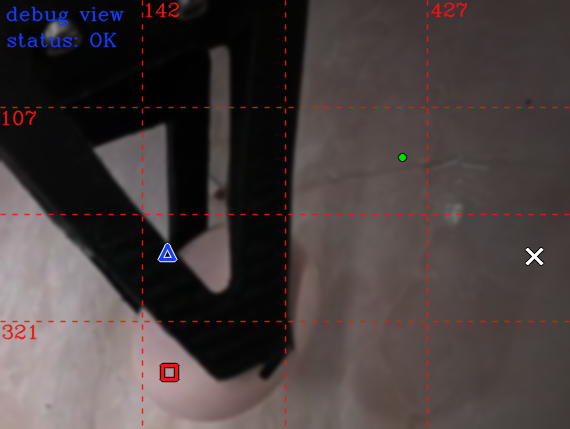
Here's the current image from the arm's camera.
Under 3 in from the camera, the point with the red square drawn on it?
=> No
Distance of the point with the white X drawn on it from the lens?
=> Approximately 6.1 in
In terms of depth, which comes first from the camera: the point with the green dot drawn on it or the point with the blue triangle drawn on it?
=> The point with the blue triangle drawn on it
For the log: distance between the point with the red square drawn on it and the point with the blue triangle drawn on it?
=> Approximately 1.3 in
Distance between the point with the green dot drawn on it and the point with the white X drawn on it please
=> Approximately 2.8 in
